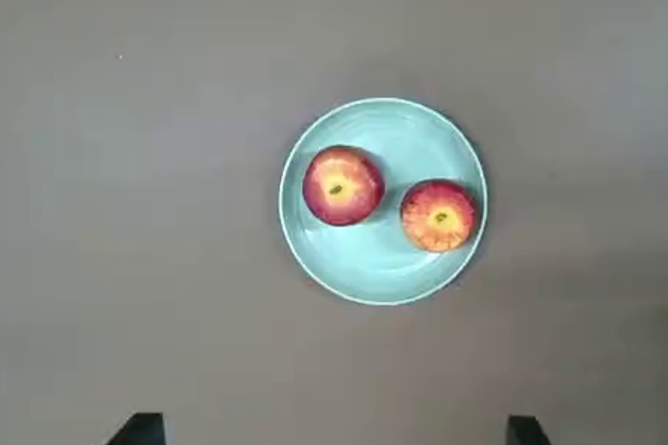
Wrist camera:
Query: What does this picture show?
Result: Two red and yellow apples sit on a round light teal plate on a plain grey-brown surface, with dark gripper tips at the bottom edge.
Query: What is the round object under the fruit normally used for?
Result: It is a plate, normally used for serving or holding food.
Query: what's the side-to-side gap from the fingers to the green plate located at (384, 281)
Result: Best guess: 1.6cm to the right.
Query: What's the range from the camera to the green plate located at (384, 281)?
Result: 58.2cm, roughly.
